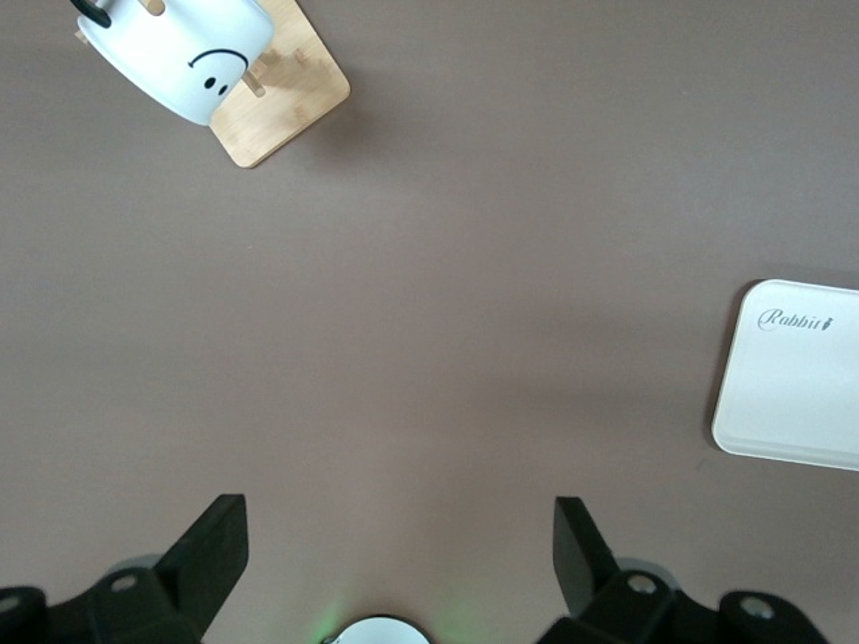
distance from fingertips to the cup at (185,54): 12.8in
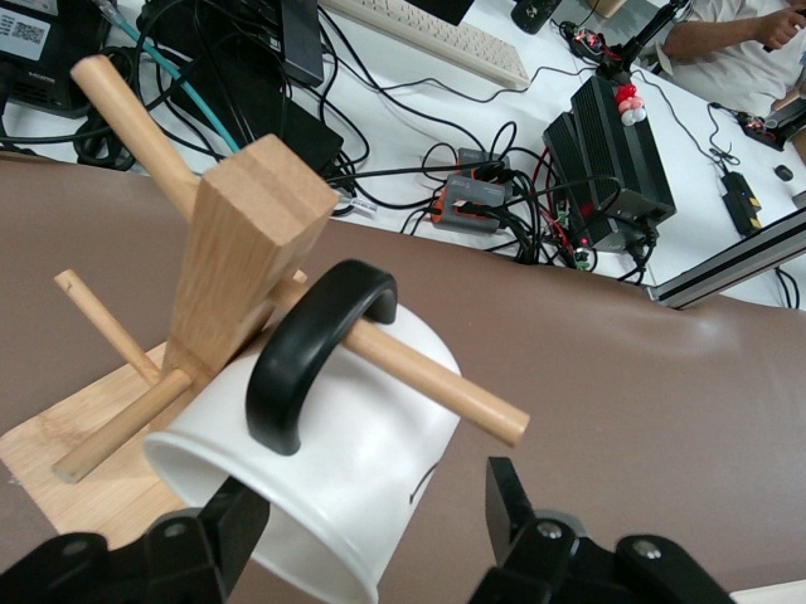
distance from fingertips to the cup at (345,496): 1.1in
